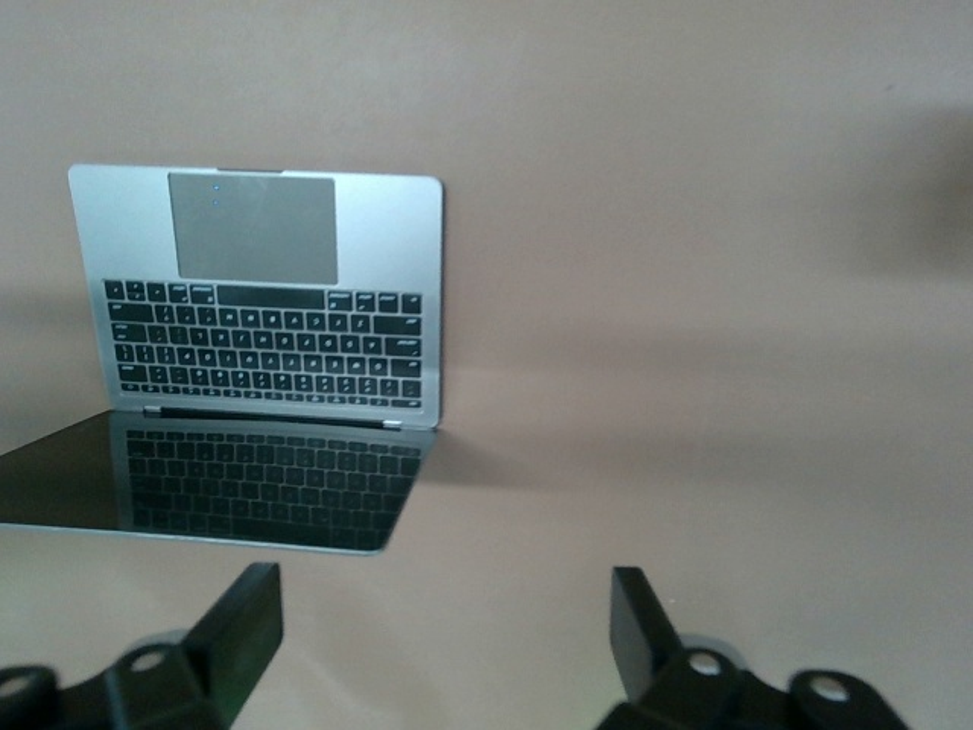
the way the laptop has to move sideways to be horizontally centred in the shot: right.
To be in the horizontal centre of the wrist-camera image, the keyboard at (207, 341) would need to be nudged to the right.
